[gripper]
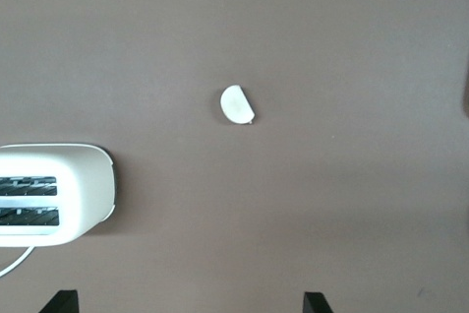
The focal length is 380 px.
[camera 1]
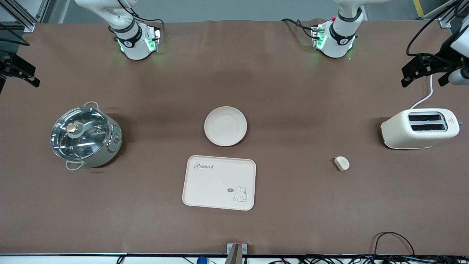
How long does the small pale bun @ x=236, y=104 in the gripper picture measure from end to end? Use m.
0.065
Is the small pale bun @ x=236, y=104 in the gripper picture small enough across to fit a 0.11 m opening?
Yes.
